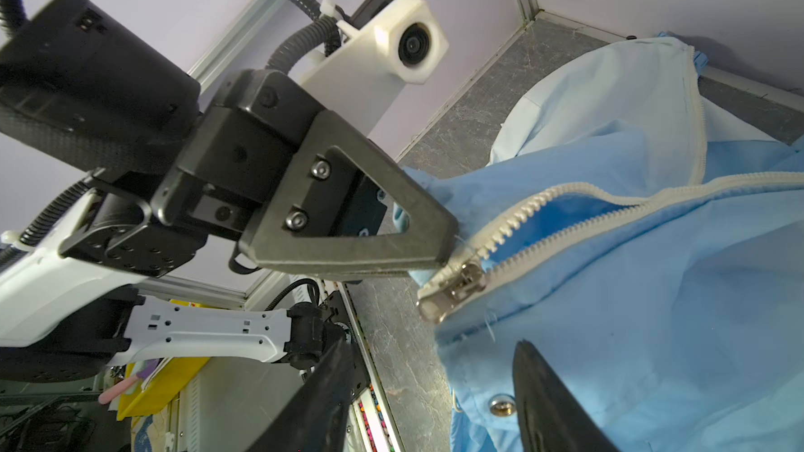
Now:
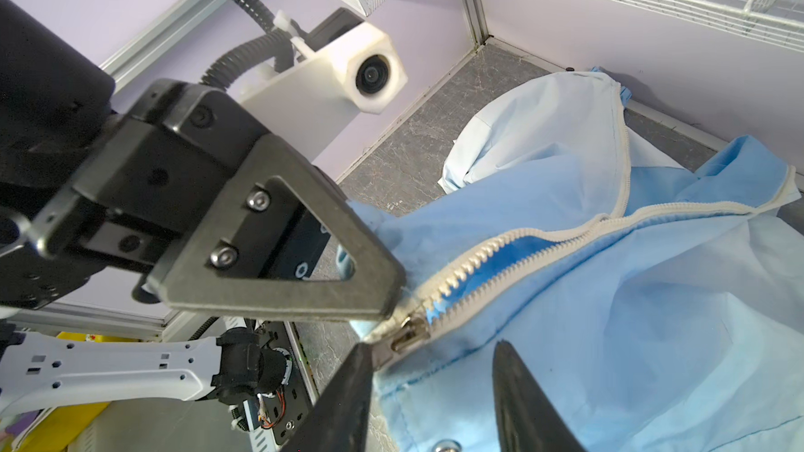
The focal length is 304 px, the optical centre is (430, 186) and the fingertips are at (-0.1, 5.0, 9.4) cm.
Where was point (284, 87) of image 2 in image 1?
[334, 67]
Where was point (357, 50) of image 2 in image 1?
[397, 20]
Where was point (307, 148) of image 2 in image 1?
[358, 122]
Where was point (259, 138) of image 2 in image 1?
[317, 114]
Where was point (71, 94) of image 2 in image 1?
[168, 98]
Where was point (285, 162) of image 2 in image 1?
[340, 133]
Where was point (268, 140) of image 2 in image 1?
[325, 115]
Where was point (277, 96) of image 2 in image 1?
[329, 76]
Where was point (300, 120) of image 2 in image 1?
[351, 96]
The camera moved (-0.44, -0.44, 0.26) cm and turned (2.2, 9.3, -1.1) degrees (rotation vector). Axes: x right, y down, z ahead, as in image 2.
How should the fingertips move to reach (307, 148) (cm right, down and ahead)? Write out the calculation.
Same point in image 1: (358, 122)
Lens distortion: small, but non-square pixels can throw off triangulation
Depth ≈ 14.9 cm
Right of the camera = (x - centre x) * depth / focal length = (307 - 430) * 14.9 / 304 = -6.0 cm
Down from the camera = (y - centre y) * depth / focal length = (148 - 186) * 14.9 / 304 = -1.9 cm
From the fingertips = (right, down, depth) - fingertips = (-6.0, -1.9, 14.9) - (-0.1, 5.0, 9.4) = (-5.9, -6.9, 5.5) cm
Between the fingers? no
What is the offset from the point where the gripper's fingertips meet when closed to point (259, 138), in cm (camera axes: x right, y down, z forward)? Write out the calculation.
Same point in image 1: (317, 114)
Lens distortion: small, but non-square pixels can throw off triangulation
Depth ≈ 11.4 cm
Right of the camera = (x - centre x) * depth / focal length = (259 - 430) * 11.4 / 304 = -6.4 cm
Down from the camera = (y - centre y) * depth / focal length = (138 - 186) * 11.4 / 304 = -1.8 cm
From the fingertips = (right, down, depth) - fingertips = (-6.4, -1.8, 11.4) - (-0.1, 5.0, 9.4) = (-6.3, -6.8, 2.0) cm
Between the fingers? no
